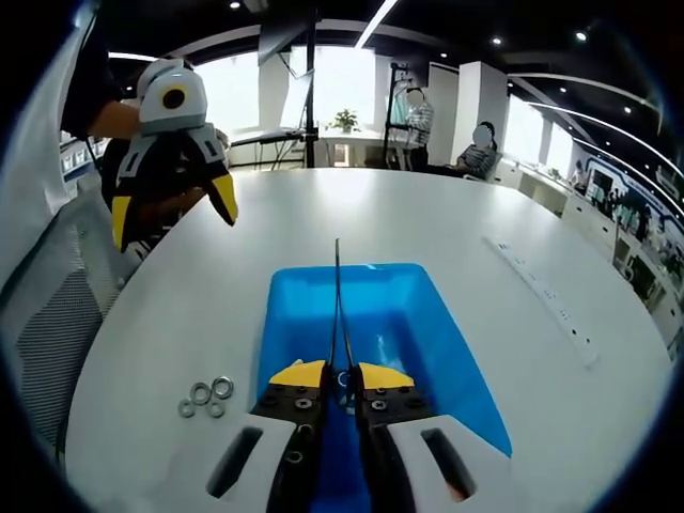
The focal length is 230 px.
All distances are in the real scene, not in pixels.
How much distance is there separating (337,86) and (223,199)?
410.7cm

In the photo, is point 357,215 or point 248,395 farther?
point 357,215

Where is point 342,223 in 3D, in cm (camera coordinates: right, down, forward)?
(-0.1, -6.0, 35.6)

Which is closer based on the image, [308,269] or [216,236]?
[308,269]

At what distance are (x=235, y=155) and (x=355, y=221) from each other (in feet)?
14.70

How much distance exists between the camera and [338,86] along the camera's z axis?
3026 mm

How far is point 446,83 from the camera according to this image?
2933 mm

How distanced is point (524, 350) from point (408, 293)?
0.473ft

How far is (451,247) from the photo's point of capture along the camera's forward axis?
31.3 centimetres

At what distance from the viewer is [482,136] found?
165.9 cm

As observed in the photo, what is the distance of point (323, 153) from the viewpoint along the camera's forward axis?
2354 mm

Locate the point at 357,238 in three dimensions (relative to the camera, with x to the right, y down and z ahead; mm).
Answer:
(20, -32, 319)

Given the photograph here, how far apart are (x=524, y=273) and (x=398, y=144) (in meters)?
1.97

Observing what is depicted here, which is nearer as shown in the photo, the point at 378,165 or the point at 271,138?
the point at 271,138

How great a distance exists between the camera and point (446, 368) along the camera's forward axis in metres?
0.13

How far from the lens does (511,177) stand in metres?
2.21

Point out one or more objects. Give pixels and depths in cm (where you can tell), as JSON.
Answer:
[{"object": "washers", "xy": [205, 399], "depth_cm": 12.2}, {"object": "container", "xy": [428, 354], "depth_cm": 15.4}, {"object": "tweezers", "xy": [339, 300]}]

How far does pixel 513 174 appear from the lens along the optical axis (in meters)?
2.16
